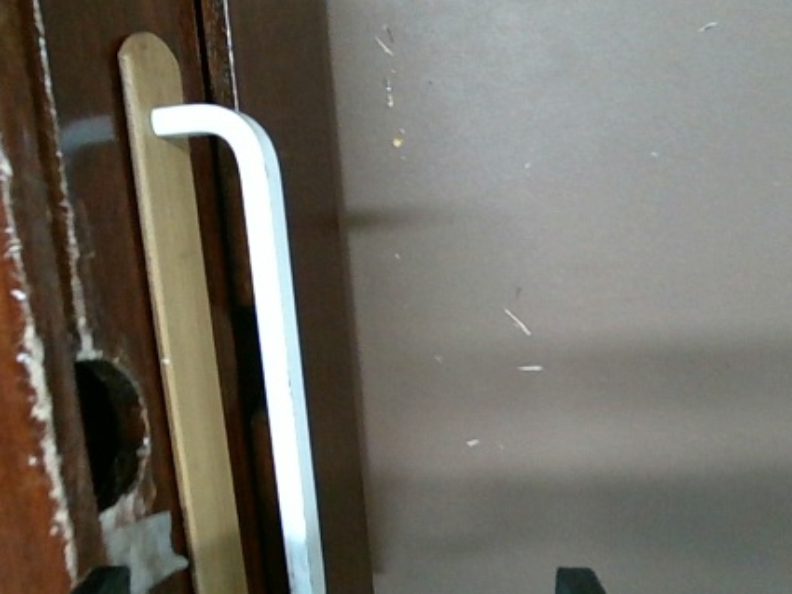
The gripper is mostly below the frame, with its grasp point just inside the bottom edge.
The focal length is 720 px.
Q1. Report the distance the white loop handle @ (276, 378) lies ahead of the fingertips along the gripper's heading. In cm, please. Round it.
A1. 4 cm.

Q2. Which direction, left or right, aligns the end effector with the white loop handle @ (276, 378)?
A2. Left.

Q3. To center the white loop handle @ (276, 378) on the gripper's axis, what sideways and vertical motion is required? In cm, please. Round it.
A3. Left: 2 cm, up: 4 cm.

